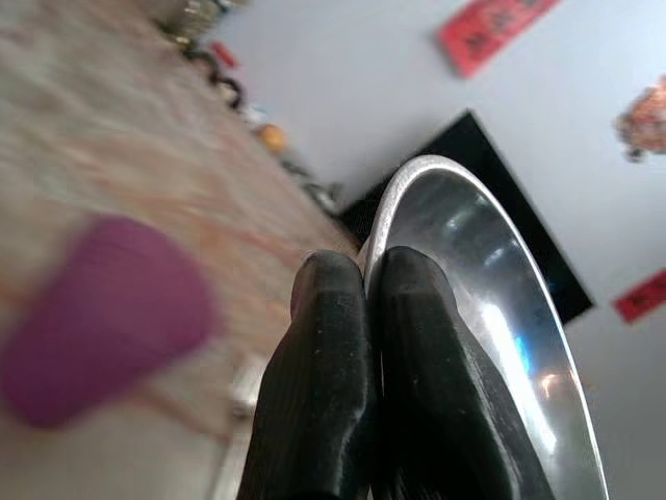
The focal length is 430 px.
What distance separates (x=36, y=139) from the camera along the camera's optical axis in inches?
12.73

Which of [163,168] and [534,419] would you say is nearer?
[534,419]

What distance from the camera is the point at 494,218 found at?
0.193 metres

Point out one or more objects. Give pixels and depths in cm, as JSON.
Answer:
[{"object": "steel plate", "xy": [488, 302], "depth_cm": 21.2}]

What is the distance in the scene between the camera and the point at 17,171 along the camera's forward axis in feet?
0.934

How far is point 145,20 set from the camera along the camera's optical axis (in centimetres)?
79.9

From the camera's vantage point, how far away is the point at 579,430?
0.208 meters

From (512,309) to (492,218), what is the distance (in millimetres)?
55

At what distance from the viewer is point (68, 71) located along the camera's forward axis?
1.425 ft

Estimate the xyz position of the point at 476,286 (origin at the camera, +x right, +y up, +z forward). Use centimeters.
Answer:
(6.9, -1.8, 20.7)

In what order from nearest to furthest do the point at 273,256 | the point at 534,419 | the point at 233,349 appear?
the point at 534,419
the point at 233,349
the point at 273,256

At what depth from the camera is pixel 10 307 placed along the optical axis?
21.0 cm

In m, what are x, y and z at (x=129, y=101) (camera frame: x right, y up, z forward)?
(-0.248, 0.178, 0.501)

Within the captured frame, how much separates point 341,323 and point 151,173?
0.413m

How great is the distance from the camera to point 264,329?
38.8cm

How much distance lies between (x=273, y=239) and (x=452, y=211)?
0.397 m

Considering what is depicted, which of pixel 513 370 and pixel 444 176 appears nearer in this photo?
pixel 444 176

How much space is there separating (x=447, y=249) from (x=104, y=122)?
0.388 metres
